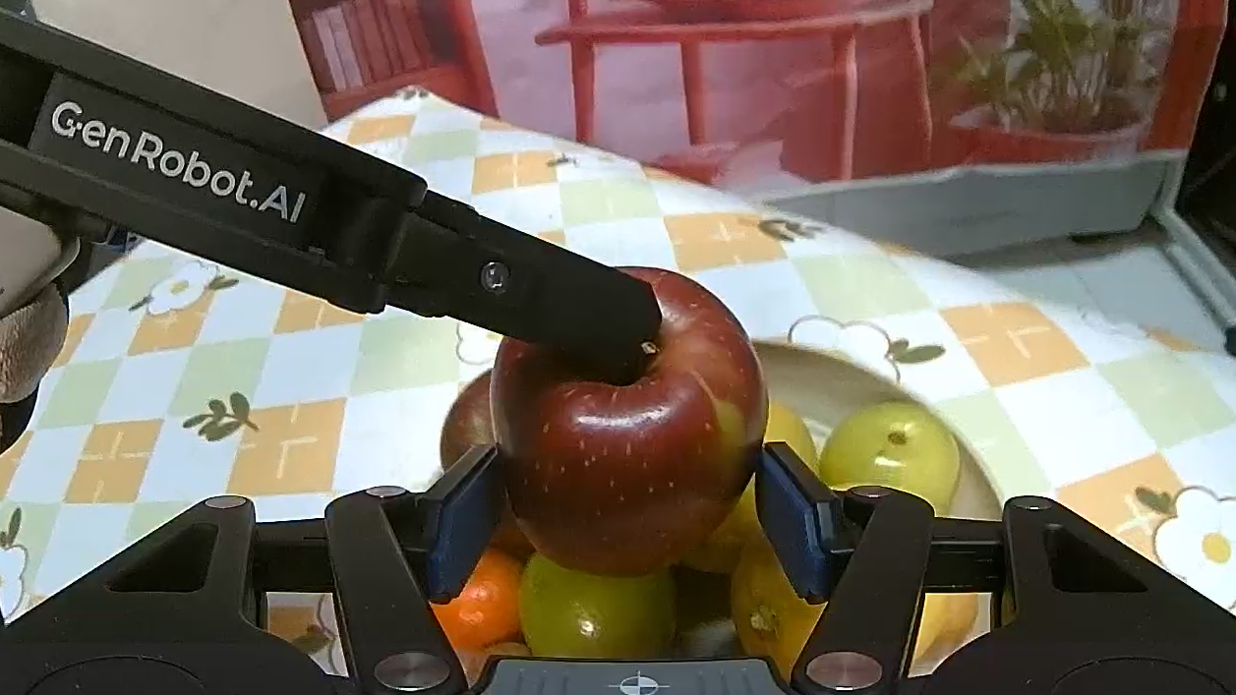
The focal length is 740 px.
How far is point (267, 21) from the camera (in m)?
1.03
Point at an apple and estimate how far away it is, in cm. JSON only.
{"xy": [617, 478], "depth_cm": 11.9}
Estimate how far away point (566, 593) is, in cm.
18.4
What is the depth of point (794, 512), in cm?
10.6
